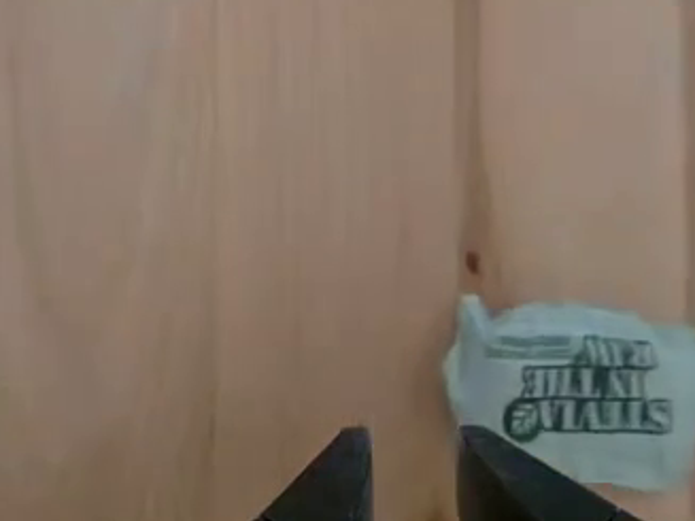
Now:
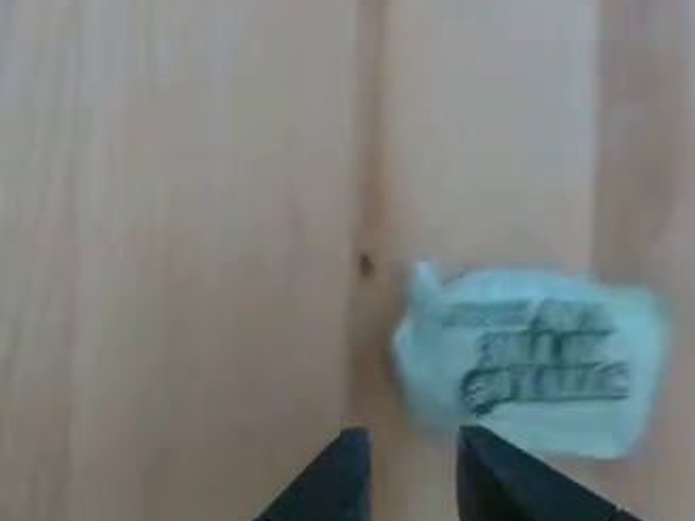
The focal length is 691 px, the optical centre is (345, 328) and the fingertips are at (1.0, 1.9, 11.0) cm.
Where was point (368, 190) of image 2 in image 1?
[472, 199]
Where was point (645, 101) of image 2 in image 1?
out of view
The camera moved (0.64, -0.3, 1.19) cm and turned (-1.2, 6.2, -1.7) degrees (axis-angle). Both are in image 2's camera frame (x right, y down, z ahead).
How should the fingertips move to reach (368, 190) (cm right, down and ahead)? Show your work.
In image 1: (472, 199)
Lens distortion: small
Without the rotation = (472, 199) rotated by (1.2, -6.2, 1.7) degrees = (400, 189)
Shift in x = 400 - 368 = 32 px
Pixels from centre = 400 - 345 = 55 px
Depth = (focal length · move right - pixels from centre · move ahead) / shift = (691 · 0.64 - 55 · 1.19) / 32 = (442.24 - 65.45) / 32 = 376.79 / 32 = 11.8 cm
Right of the camera = (x - centre x) · depth / focal length = (368 - 345) · 11.8 / 691 = 0.4 cm
Down from the camera = (y - centre y) · depth / focal length = (190 - 328) · 11.8 / 691 = -2.4 cm
From the fingertips = (right, down, depth) - fingertips = (0.4, -2.4, 11.8) - (1.0, 1.9, 11.0) = (-0.6, -4.3, 0.8) cm
Between the fingers? no
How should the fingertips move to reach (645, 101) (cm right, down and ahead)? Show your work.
In image 1: out of view, so can't triangulate
Depth ≈ 13.7 cm
Right of the camera = (x - centre x) · depth / focal length = (645 - 345) · 13.7 / 691 = 5.9 cm
Down from the camera = (y - centre y) · depth / focal length = (101 - 328) · 13.7 / 691 = -4.5 cm
From the fingertips = (right, down, depth) - fingertips = (5.9, -4.5, 13.7) - (1.0, 1.9, 11.0) = (4.9, -6.4, 2.7) cm
Between the fingers? no
